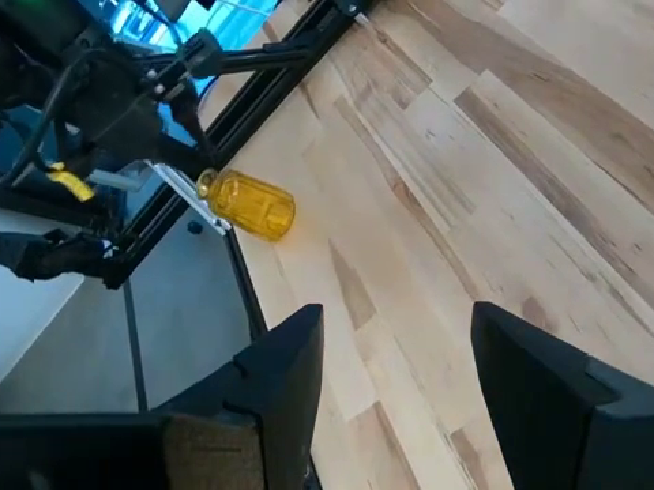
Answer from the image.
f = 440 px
Q: With point <624, 259> as zero, what's the depth of point <55, 343>?
Options: 2.718 meters | 5.732 meters
A: 2.718 meters
Q: Find the real distance, not the image one, between point <41, 434> and point <432, 274>.
Options: 0.381 meters | 0.167 meters | 0.111 meters | 0.253 meters
A: 0.381 meters
Q: How far away does point <213, 121> sit from the point where this was shot?
Options: 3.105 meters | 0.324 meters | 0.689 meters | 1.462 meters
A: 0.689 meters
Q: Which is nearer to us in this shot, point <41, 434> or point <169, 319>?
Options: point <41, 434> | point <169, 319>
A: point <41, 434>
